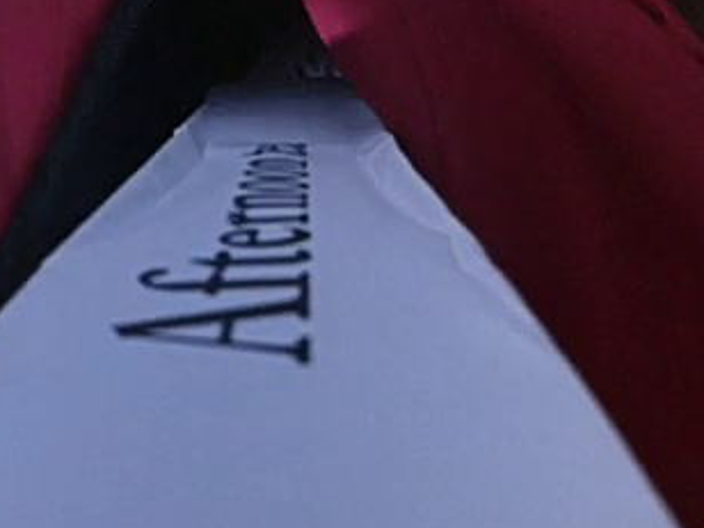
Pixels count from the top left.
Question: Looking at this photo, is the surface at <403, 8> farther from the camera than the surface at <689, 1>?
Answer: no

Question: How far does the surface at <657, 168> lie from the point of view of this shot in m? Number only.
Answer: 0.168

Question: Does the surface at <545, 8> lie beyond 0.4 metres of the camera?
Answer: no

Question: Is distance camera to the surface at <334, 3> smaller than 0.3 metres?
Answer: yes

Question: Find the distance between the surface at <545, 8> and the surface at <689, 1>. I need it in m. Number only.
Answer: 0.072

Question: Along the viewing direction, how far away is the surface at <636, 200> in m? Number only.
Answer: 0.169

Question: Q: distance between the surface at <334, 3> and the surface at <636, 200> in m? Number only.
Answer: 0.081

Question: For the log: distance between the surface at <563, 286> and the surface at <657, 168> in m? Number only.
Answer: 0.036

